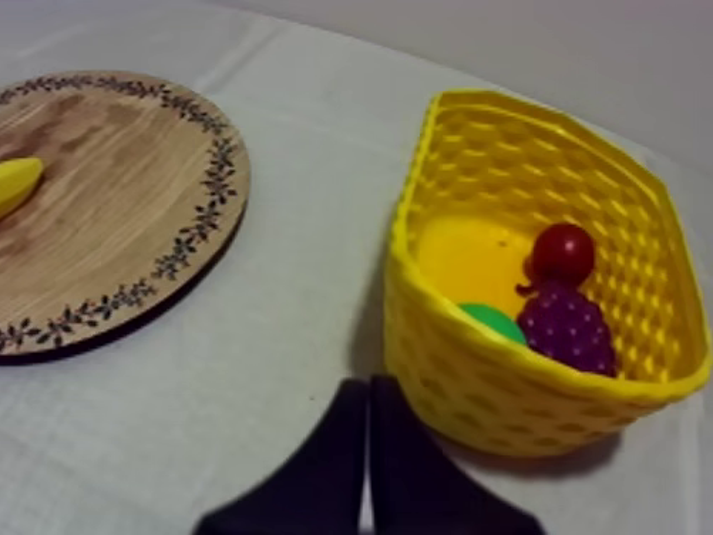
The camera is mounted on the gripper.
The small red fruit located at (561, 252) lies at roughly 354 millimetres from the camera.
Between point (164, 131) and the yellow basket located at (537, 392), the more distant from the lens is point (164, 131).
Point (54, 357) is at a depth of 271 millimetres.
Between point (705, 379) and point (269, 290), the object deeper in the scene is point (269, 290).
